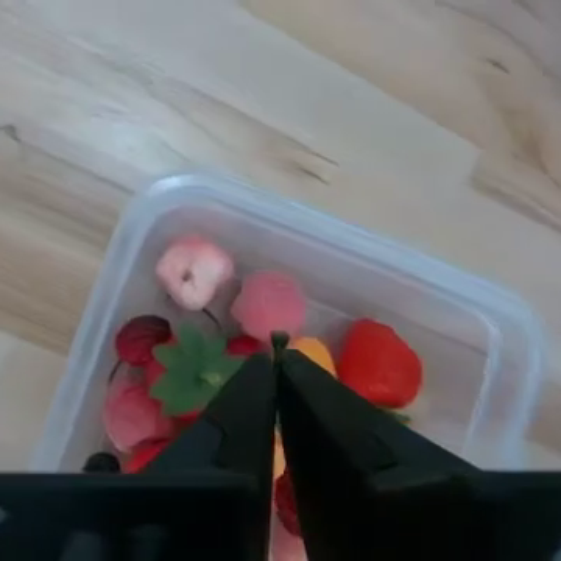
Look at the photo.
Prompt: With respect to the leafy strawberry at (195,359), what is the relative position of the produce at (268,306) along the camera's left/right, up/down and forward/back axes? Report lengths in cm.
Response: Right: 2.9 cm, up: 2.0 cm and forward: 1.1 cm.

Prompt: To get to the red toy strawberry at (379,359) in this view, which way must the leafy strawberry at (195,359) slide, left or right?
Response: Right.

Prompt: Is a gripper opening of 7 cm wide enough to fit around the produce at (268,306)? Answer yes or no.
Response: Yes.

